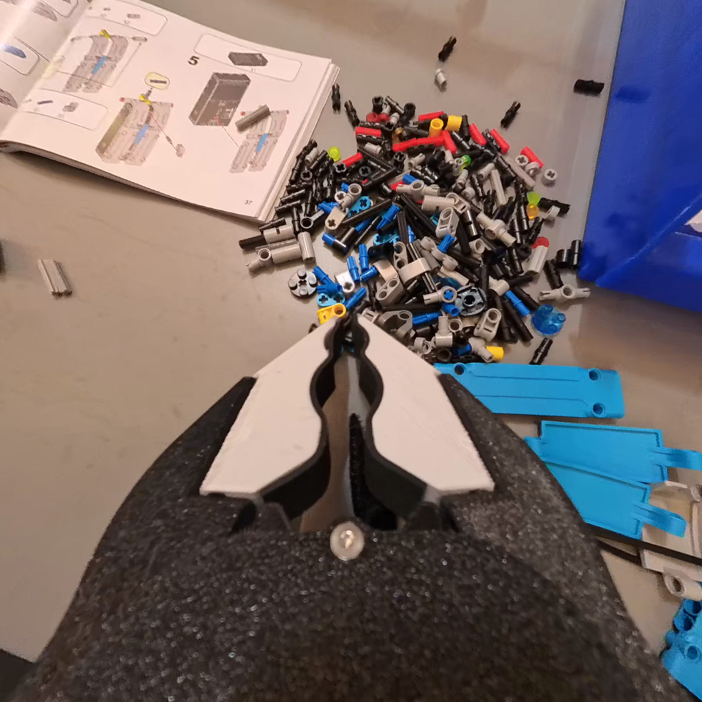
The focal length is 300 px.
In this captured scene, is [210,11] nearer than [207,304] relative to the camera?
No

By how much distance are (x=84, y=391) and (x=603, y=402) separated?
0.26m

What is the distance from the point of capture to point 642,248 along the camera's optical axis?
11.2 cm

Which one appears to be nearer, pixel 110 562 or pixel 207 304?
pixel 110 562

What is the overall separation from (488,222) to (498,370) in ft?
0.26

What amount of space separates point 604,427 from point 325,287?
0.499 feet

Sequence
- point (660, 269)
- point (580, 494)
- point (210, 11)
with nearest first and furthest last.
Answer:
point (660, 269), point (580, 494), point (210, 11)

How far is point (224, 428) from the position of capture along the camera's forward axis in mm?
78

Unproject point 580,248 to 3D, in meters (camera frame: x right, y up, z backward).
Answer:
(0.126, 0.056, -0.164)

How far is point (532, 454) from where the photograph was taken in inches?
2.80

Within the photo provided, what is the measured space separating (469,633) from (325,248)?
16.7cm

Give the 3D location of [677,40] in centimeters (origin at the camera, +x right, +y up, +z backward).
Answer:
(14.3, 13.6, -13.0)

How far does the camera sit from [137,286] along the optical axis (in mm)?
171

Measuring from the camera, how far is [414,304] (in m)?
0.15

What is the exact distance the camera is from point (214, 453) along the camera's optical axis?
7.1cm

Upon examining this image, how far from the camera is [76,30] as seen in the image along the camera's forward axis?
196mm

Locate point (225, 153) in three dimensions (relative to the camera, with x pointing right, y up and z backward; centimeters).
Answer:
(-7.7, 12.2, -18.4)

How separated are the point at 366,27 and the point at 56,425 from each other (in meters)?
0.31

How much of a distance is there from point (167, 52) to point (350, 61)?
0.394ft

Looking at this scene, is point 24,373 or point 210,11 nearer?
point 24,373

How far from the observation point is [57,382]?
6.29 inches

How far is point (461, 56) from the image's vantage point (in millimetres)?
200

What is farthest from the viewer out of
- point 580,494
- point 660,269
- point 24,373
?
point 24,373
